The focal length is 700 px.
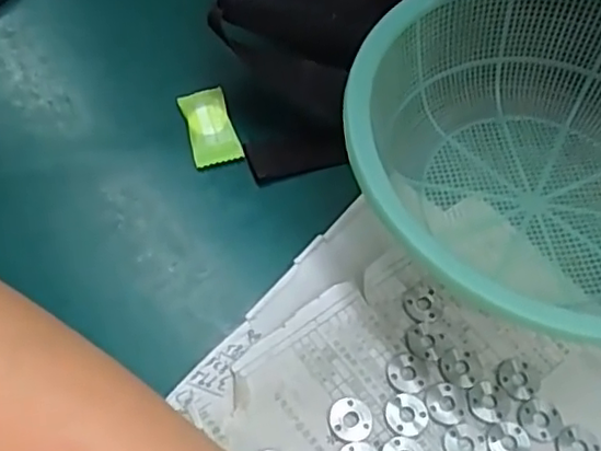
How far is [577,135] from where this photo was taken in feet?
1.17

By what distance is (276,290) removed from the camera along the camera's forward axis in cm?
30.0

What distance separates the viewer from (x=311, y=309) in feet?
0.97

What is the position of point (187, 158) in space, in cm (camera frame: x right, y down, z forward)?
(-5.6, -3.3, 34.4)

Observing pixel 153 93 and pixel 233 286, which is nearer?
pixel 233 286

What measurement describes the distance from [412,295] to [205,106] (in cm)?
14.3

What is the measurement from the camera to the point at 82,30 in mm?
383

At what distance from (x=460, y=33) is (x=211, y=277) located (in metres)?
0.17

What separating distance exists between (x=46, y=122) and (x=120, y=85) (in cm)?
4.3

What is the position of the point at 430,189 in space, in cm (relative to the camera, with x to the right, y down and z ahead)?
(6.3, -1.7, 33.6)

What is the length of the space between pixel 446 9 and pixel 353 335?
0.16 metres

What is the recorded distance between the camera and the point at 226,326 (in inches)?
11.53

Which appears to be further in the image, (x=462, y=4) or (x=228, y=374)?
(x=462, y=4)

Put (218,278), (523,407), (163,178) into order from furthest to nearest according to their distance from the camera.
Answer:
(163,178)
(218,278)
(523,407)

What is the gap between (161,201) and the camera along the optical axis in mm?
333

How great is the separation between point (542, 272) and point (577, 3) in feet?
0.43

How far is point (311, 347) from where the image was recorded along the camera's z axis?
0.29 metres

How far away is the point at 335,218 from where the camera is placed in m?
0.32

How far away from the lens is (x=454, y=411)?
0.28 m

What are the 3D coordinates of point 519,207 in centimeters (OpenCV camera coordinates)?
(10.4, -0.9, 33.1)

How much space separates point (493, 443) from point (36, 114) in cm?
27.2

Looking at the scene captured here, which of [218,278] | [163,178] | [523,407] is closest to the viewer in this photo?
[523,407]

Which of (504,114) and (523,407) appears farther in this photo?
(504,114)
